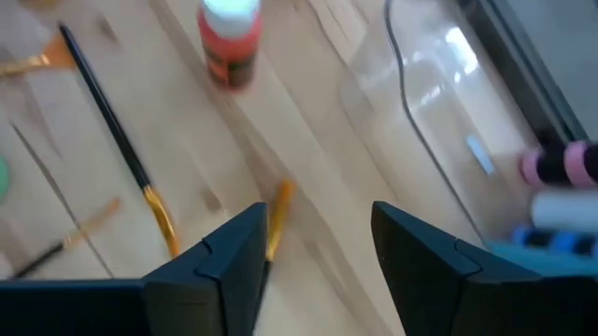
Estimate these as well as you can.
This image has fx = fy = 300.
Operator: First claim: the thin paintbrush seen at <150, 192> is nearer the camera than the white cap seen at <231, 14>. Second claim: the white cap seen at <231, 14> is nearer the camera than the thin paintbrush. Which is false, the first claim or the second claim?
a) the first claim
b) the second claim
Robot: a
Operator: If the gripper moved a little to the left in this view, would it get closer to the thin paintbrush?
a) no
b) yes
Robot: b
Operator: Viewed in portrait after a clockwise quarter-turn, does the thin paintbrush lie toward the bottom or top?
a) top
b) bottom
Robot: a
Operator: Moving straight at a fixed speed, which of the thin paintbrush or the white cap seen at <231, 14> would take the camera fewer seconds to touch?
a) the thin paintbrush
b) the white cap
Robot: b
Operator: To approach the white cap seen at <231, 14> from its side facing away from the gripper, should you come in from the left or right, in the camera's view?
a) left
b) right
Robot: a
